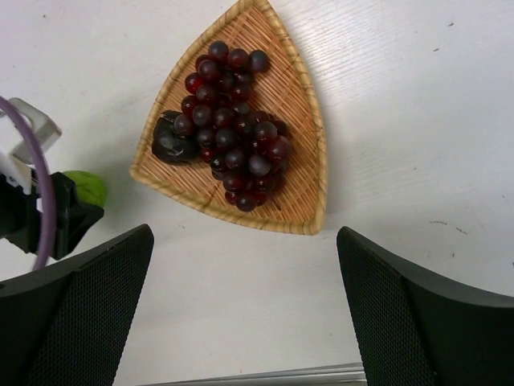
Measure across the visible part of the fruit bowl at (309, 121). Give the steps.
Real span ≈ 19.3 cm
Edges: (218, 218), (285, 30)
Span in pixels = √((285 − 218)² + (218 − 30)²) = 200 px
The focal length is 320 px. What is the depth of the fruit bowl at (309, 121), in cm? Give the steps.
Depth = focal length × real span / span in pixels = 320 × 19.3 / 200 = 30.9 cm
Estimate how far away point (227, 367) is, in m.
0.43
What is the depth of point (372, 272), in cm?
10.5
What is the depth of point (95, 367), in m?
0.10
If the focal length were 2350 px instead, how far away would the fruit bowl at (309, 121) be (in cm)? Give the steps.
Depth = focal length × real span / span in pixels = 2350 × 19.3 / 200 = 226.8 cm
